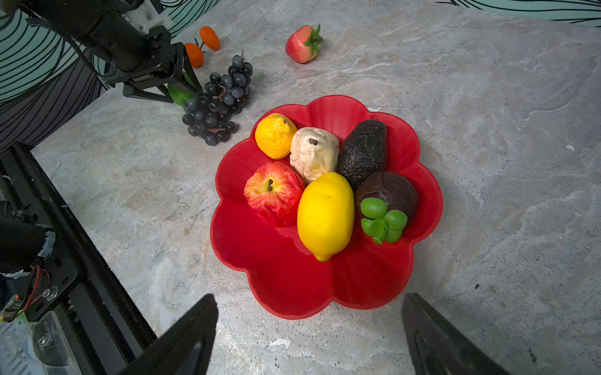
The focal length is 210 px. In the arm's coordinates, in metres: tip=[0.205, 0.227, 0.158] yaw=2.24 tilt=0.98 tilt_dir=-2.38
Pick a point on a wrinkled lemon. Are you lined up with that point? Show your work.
Wrinkled lemon: pixel (276, 129)
Going straight down, the gripper lands at: (323, 309)
Offset right in the image ≈ -0.050 m
Offset up in the image ≈ 0.181 m
Image right, in the arm's axes = (cos(yaw), sin(yaw)) = (cos(2.24), sin(2.24)) = (-0.620, 0.784)
Image up, in the arm's axes = (-sin(yaw), cos(yaw)) = (-0.784, -0.620)
Move = offset right × image right + offset up × image up = -0.050 × (-0.620, 0.784) + 0.181 × (-0.784, -0.620) = (-0.111, -0.151) m
Goal = tip + move = (0.205, 0.227) + (-0.111, -0.151) = (0.094, 0.076) m
Length of the move = √((-0.111)² + (-0.151)²) = 0.187 m
Lined up (within 0.02 m)? 0.187 ≥ 0.02, so no
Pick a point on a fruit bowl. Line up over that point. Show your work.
Fruit bowl: pixel (362, 279)
Going straight down, the gripper lands at: (323, 309)
Offset right in the image ≈ 0.037 m
Offset up in the image ≈ 0.026 m
Image right, in the arm's axes = (cos(yaw), sin(yaw)) = (cos(2.24), sin(2.24)) = (-0.620, 0.784)
Image up, in the arm's axes = (-sin(yaw), cos(yaw)) = (-0.784, -0.620)
Move = offset right × image right + offset up × image up = 0.037 × (-0.620, 0.784) + 0.026 × (-0.784, -0.620) = (-0.043, 0.013) m
Goal = tip + move = (0.205, 0.227) + (-0.043, 0.013) = (0.162, 0.240) m
Length of the move = √((-0.043)² + 0.013²) = 0.045 m
Lined up before the move (within 0.02 m)? 0.045 ≥ 0.02, so no
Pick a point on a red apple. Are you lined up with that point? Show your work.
Red apple: pixel (274, 188)
Going straight down, the gripper lands at: (323, 309)
Offset right in the image ≈ -0.049 m
Offset up in the image ≈ 0.107 m
Image right, in the arm's axes = (cos(yaw), sin(yaw)) = (cos(2.24), sin(2.24)) = (-0.620, 0.784)
Image up, in the arm's axes = (-sin(yaw), cos(yaw)) = (-0.784, -0.620)
Move = offset right × image right + offset up × image up = -0.049 × (-0.620, 0.784) + 0.107 × (-0.784, -0.620) = (-0.054, -0.105) m
Goal = tip + move = (0.205, 0.227) + (-0.054, -0.105) = (0.151, 0.122) m
Length of the move = √((-0.054)² + (-0.105)²) = 0.118 m
Lined up (within 0.02 m)? 0.118 ≥ 0.02, so no
